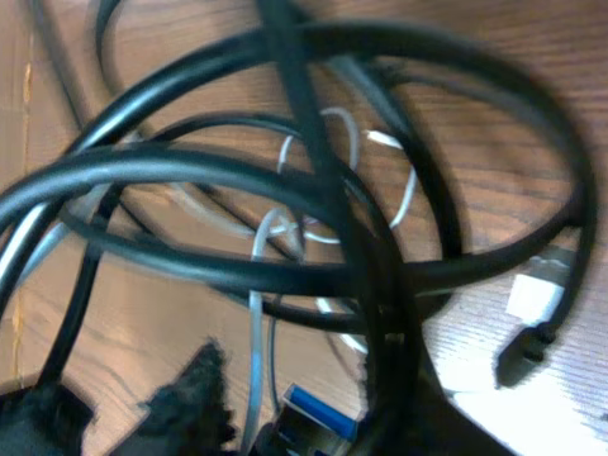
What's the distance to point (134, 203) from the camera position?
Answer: 49.8 centimeters
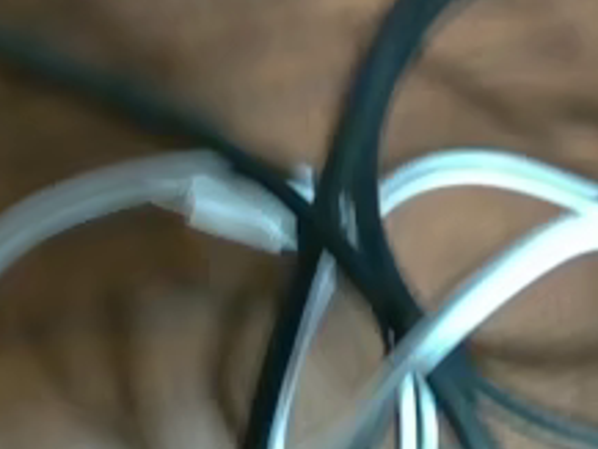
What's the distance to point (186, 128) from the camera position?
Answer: 15.5 centimeters
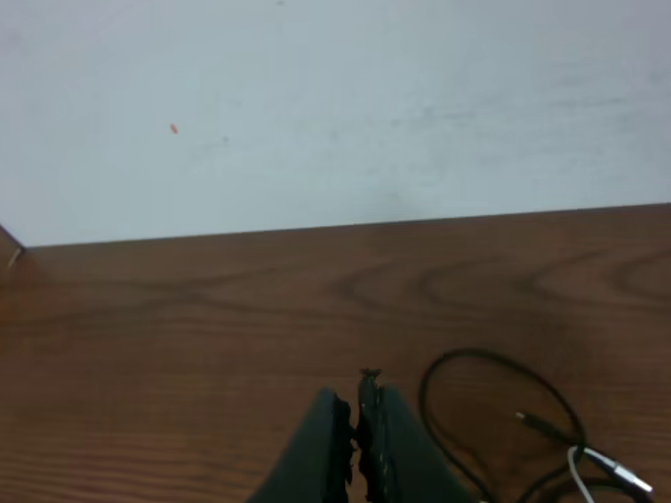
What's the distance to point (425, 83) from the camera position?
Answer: 42.8 centimeters
